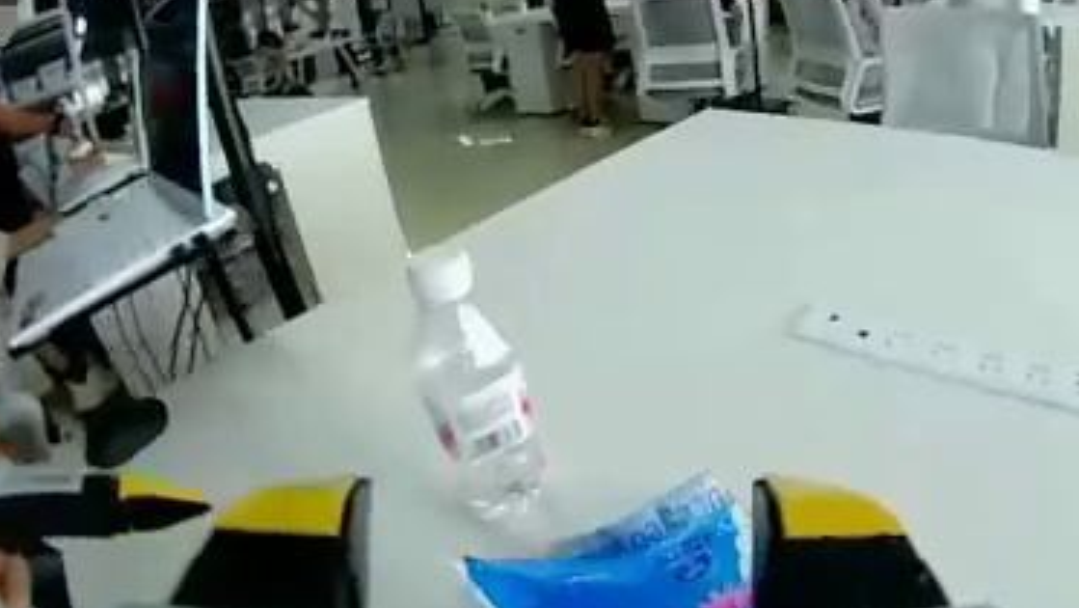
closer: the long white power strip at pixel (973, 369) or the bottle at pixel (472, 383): the bottle
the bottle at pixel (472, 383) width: 5 cm
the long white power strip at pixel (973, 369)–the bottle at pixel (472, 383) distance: 37 cm
